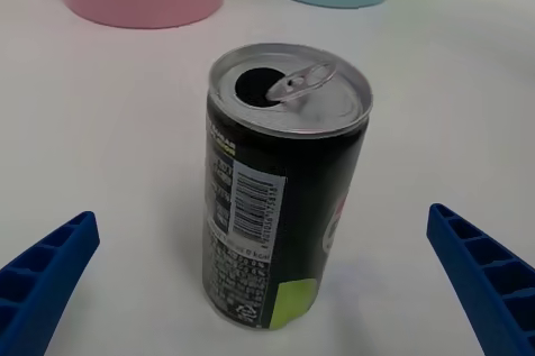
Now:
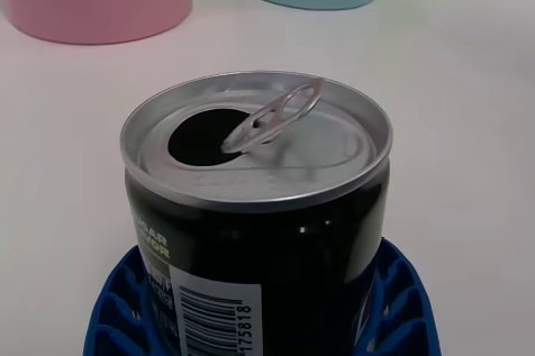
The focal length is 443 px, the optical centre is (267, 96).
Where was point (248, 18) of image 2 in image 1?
[272, 12]
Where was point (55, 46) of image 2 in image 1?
[107, 28]
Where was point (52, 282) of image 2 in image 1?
[122, 201]
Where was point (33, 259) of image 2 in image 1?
[107, 185]
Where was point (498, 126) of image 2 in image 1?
[483, 110]
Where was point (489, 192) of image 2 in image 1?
[468, 159]
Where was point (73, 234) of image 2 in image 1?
[136, 169]
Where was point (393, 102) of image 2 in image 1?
[395, 87]
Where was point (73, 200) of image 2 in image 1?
[133, 146]
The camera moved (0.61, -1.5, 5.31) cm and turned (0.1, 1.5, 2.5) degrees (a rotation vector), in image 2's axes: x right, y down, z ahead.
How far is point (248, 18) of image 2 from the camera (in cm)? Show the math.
Same point in image 1: (272, 12)
Lens distortion: small
With the camera's turn undone = (272, 12) rotated by (-0.1, -1.5, -2.5) degrees = (257, 13)
Parallax in x = 257 - 248 = 9 px, too small to triangulate
Depth ≈ 39.2 cm
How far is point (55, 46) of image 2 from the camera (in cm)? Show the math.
Same point in image 1: (107, 28)
Lens distortion: small
With the camera's turn undone = (107, 28) rotated by (-0.1, -1.5, -2.5) degrees = (91, 35)
Parallax in x = 91 - 55 = 36 px
Pixels from centre = 91 - 267 = -176 px
Depth = (focal length · move right - pixels from centre · move ahead) / parallax = (443 · 0.61 - (-176) · 5.31) / 36 = (270.23 - (-934.56)) / 36 = 1204.79 / 36 = 33.5 cm
